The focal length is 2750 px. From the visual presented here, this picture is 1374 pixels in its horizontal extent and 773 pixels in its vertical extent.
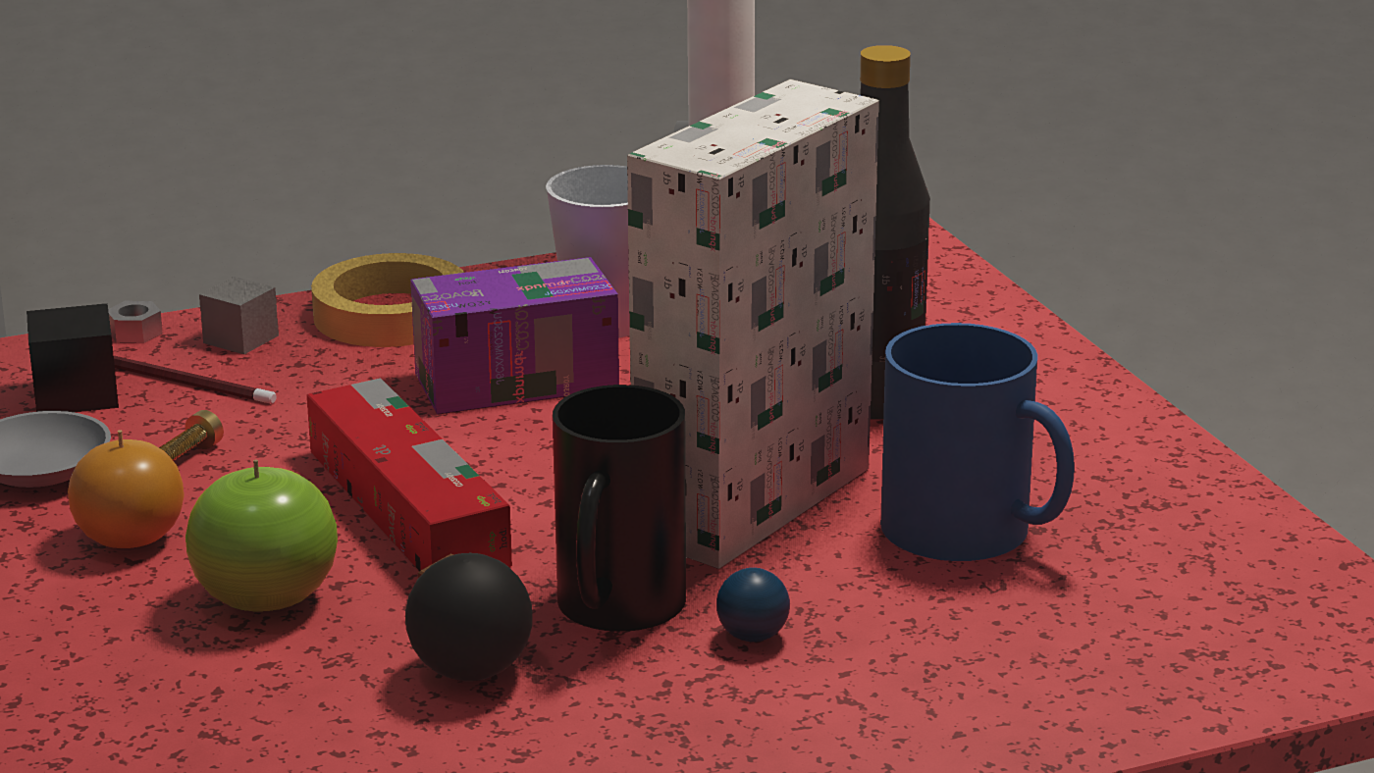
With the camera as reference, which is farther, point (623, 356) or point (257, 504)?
point (623, 356)

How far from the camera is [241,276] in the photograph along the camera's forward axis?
3786 millimetres

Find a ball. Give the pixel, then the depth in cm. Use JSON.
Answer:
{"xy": [753, 604], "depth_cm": 145.6}

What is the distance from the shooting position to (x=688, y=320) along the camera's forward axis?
1.499 metres

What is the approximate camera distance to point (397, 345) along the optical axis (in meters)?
1.829

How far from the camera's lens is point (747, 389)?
152.7 centimetres

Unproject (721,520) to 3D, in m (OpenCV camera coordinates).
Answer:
(0.020, 0.075, 1.540)

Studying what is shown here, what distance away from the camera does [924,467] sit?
1541mm

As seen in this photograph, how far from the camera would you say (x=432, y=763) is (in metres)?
1.373

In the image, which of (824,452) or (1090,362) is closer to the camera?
(824,452)

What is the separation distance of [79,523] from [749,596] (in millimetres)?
392

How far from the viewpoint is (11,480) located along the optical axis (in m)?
1.623

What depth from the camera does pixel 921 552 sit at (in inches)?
61.57

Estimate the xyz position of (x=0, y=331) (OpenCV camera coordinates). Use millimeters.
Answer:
(-774, -62, 3094)

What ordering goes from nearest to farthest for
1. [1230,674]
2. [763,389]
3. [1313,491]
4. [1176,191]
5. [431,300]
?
1. [1230,674]
2. [763,389]
3. [431,300]
4. [1313,491]
5. [1176,191]

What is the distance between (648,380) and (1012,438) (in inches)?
8.13

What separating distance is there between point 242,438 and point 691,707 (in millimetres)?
421

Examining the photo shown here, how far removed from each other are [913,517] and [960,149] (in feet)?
8.922
